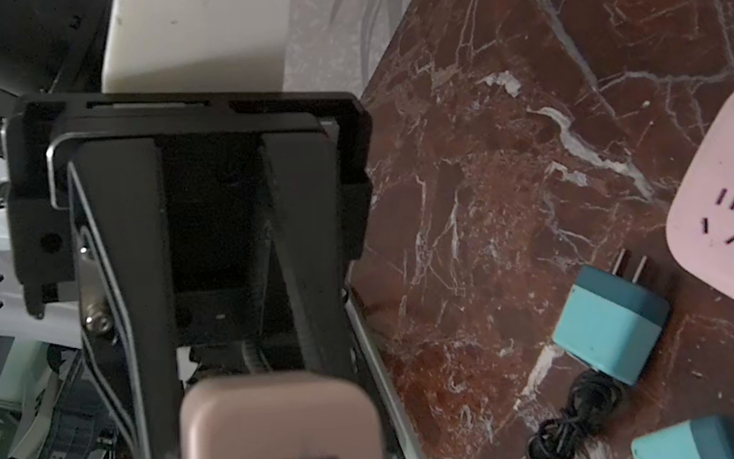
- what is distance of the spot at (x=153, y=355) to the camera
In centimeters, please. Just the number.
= 11
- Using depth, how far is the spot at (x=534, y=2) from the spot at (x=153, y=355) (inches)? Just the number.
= 18
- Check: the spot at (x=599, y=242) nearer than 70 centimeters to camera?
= yes
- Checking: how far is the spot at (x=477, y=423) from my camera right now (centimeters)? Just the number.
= 44
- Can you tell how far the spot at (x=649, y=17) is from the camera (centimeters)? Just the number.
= 40
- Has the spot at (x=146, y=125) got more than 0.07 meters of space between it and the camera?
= yes
